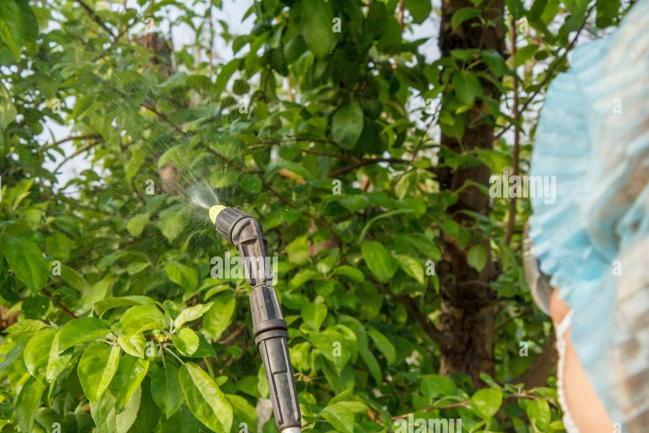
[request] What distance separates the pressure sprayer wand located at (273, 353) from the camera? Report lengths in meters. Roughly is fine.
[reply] The distance between the lens and the pressure sprayer wand located at (273, 353) is 0.94 m.
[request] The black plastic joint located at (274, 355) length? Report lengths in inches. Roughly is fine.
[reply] Based on the photo, the length of the black plastic joint located at (274, 355) is estimated at 5 in.
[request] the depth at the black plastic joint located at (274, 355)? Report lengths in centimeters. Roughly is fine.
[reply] From where the picture was taken, the black plastic joint located at (274, 355) is about 94 cm away.
